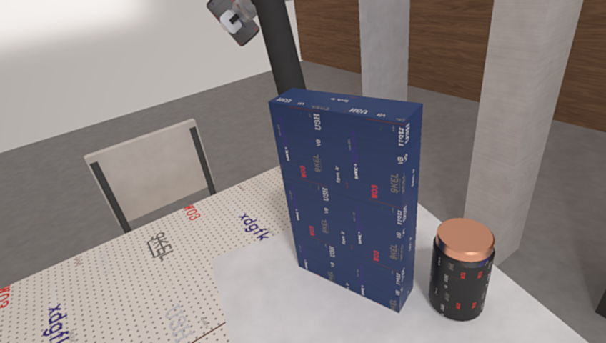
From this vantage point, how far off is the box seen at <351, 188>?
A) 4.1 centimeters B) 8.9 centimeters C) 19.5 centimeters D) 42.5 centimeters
D
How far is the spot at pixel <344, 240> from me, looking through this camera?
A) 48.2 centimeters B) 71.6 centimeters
A
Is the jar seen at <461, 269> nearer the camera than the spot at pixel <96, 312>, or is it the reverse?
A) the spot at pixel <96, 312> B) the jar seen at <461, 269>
B
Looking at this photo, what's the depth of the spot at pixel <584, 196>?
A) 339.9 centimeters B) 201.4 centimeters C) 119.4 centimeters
B
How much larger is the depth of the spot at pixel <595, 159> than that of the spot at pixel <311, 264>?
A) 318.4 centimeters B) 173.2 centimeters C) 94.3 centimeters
B
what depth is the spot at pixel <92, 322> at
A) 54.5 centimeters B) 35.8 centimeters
A
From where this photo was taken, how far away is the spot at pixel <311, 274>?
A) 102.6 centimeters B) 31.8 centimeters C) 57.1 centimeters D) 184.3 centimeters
C
